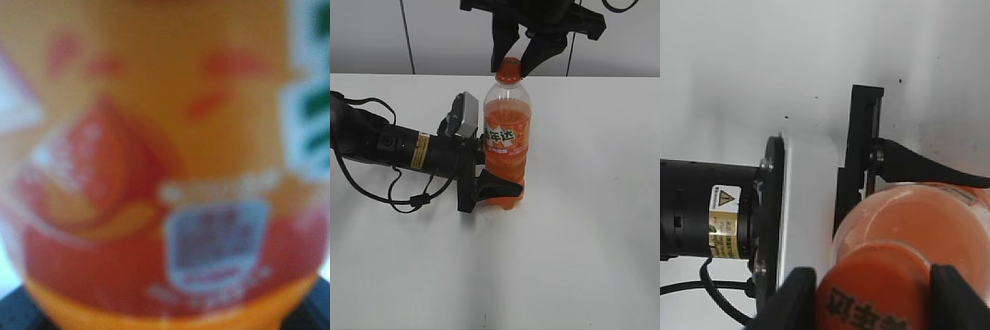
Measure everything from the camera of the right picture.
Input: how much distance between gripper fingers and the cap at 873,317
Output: Distance is 1.6 centimeters.
